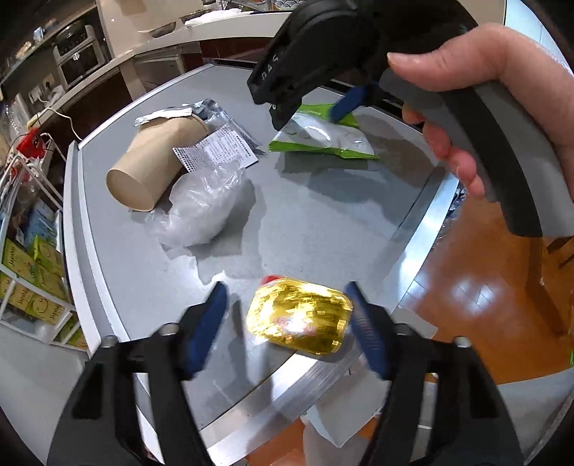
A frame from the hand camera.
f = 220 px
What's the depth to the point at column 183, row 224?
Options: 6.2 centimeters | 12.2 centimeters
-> 12.2 centimeters
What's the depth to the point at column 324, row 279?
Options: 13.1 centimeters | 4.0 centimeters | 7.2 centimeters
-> 13.1 centimeters
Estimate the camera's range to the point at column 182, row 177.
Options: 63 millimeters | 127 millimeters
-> 127 millimeters
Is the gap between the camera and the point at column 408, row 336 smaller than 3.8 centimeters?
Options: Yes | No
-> No
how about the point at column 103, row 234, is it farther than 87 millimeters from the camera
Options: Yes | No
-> Yes
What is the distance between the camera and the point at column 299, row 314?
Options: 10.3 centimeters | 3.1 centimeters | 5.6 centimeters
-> 10.3 centimeters
